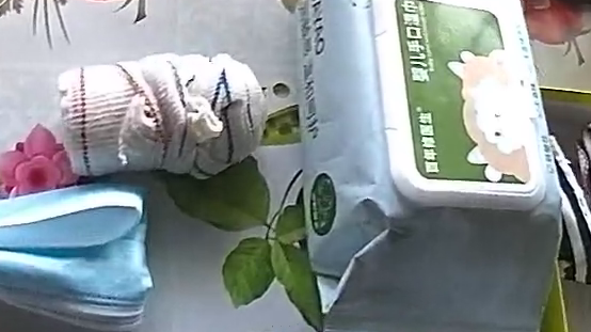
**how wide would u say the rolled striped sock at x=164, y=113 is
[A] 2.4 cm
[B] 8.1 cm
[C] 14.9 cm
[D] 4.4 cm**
D

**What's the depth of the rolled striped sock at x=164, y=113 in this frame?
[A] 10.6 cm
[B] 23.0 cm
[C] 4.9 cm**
B

